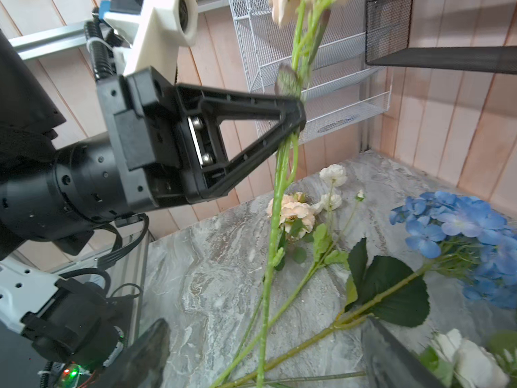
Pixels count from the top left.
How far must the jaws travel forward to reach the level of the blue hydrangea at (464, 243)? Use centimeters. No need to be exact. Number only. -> 17
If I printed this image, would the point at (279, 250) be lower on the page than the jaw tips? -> no
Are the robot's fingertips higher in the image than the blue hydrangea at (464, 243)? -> no
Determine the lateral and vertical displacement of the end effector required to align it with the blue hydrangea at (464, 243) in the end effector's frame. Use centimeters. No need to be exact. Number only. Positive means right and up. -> [+26, -9]
